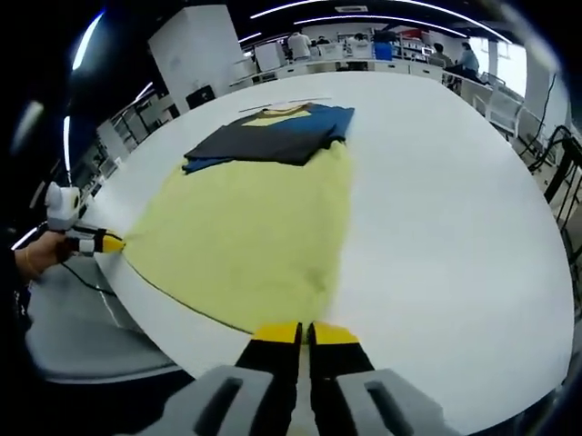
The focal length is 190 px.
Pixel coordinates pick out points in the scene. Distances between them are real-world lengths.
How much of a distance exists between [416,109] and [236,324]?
1.584ft

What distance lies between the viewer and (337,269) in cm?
13.8

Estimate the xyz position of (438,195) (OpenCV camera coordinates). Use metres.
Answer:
(0.140, -0.037, 0.156)

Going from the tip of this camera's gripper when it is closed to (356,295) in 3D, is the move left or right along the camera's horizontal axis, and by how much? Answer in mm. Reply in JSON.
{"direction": "right", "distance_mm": 27}

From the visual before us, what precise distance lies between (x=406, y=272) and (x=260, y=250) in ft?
0.393

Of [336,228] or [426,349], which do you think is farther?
[336,228]

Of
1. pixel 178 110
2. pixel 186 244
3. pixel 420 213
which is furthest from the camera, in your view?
pixel 178 110

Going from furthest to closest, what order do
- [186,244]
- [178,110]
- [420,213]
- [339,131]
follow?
[178,110] → [339,131] → [186,244] → [420,213]

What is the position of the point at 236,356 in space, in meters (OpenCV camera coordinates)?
(-0.046, 0.090, 0.112)

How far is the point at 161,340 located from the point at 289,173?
23.2cm

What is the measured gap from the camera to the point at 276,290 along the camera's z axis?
5.44 inches

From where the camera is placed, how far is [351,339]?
0.084 metres

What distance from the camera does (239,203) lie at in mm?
209

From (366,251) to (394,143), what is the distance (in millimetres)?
177

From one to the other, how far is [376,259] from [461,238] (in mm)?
86

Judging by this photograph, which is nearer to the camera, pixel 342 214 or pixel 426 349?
pixel 426 349

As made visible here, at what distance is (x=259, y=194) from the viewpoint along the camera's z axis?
0.687 ft

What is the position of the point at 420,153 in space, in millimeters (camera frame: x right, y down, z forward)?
(157, -103, 200)

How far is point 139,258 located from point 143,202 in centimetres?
18.3

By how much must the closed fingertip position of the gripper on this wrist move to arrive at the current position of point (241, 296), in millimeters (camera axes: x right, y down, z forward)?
(-58, -4, 13)

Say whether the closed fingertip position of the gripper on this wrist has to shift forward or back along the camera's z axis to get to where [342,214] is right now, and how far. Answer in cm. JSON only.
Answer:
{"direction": "forward", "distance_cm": 3.9}

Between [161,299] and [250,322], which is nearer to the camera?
[250,322]

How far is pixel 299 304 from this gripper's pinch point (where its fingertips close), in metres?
0.013

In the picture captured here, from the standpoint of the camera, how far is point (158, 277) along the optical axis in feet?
0.562

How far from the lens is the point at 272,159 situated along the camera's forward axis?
0.808ft

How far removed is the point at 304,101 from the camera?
0.420 meters

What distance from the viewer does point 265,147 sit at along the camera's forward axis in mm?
271
